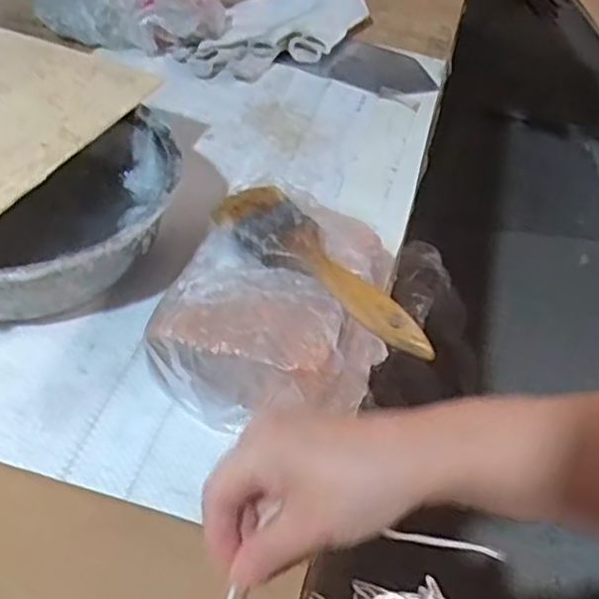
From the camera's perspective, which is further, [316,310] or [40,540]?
[316,310]

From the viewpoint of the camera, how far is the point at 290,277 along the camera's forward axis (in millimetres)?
447

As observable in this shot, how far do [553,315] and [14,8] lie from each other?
1299mm

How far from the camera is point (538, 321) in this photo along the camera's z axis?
163.1 centimetres

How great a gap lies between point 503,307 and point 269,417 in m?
1.422

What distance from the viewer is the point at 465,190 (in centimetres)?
173.4

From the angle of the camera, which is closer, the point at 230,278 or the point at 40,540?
the point at 40,540

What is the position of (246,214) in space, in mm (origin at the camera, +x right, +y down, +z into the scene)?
(-35, -57, 460)

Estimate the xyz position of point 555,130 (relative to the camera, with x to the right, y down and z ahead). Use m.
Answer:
(0.817, -0.538, 2.169)

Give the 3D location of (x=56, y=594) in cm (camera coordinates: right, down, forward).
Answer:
(-12.1, 14.6, 35.7)

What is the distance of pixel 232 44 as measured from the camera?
75.8cm

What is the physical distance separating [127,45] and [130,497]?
1.771 feet

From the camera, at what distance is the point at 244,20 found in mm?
780

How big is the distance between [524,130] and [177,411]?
75.17 inches

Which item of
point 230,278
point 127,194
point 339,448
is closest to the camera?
point 339,448

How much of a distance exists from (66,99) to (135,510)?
314mm

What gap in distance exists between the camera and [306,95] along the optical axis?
0.729 meters

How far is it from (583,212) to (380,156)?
1290 millimetres

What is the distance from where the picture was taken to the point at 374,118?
2.343 ft

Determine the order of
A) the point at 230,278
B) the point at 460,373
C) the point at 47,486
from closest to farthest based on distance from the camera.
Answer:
the point at 47,486 < the point at 230,278 < the point at 460,373

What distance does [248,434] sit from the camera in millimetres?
329

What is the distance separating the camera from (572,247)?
5.521ft
